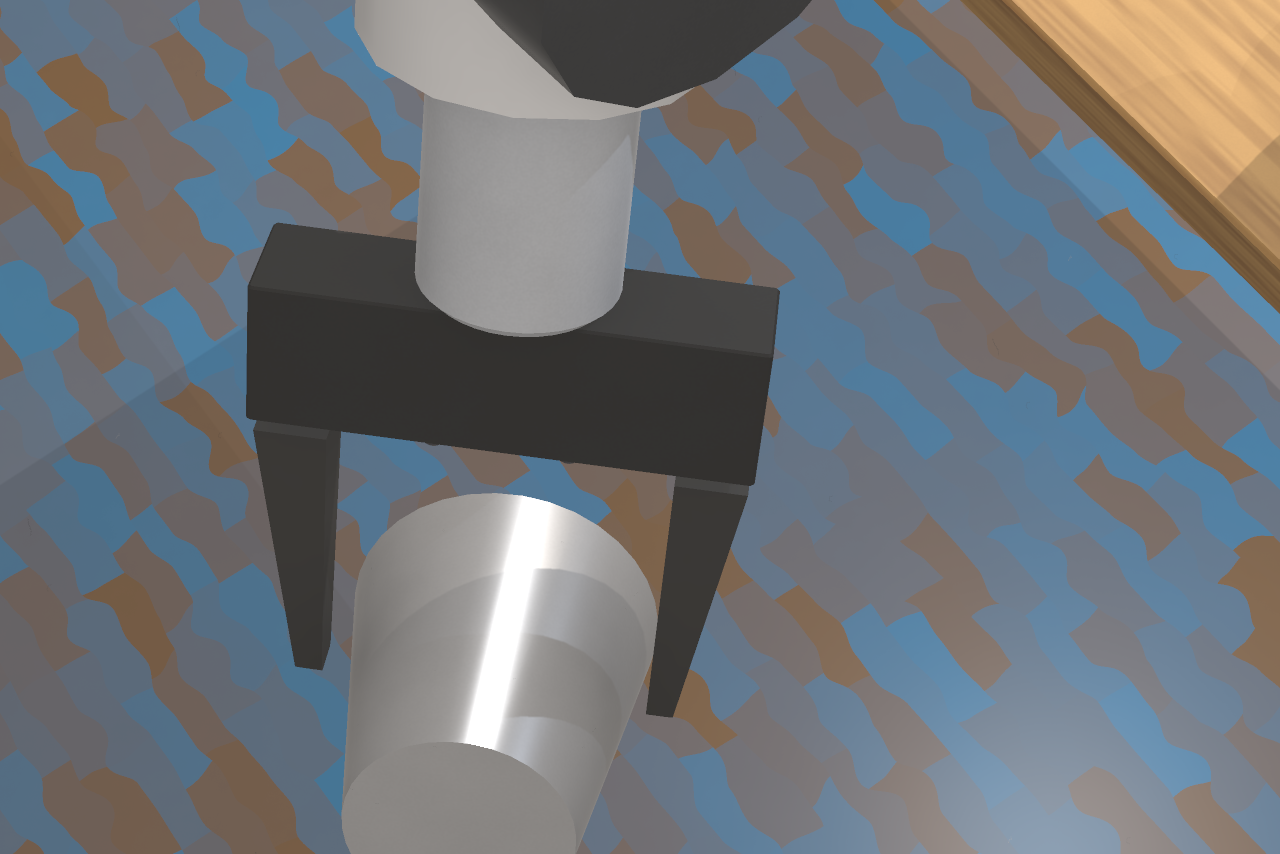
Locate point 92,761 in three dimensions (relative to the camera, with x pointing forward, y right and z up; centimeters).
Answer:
(186.9, -38.6, -23.6)

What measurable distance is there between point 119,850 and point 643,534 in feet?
1.408

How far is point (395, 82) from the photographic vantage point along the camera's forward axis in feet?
6.962

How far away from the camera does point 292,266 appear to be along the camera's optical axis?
0.646 m

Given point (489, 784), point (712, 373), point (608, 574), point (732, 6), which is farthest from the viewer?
point (608, 574)

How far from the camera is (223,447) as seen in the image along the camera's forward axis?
1979 millimetres

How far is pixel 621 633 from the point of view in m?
0.731

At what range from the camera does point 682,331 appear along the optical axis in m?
0.639

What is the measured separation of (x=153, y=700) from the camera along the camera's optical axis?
6.191ft

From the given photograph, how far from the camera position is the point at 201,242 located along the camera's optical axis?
2.067 metres

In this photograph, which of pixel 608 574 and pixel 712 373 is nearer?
pixel 712 373

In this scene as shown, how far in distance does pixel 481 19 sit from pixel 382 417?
127 mm

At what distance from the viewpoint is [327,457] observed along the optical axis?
2.205 ft

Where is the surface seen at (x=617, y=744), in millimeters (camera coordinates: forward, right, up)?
(728, -6, -87)

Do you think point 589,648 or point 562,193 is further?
point 589,648

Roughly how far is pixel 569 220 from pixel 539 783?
15.5 centimetres

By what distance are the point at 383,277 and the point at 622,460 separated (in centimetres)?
7.4
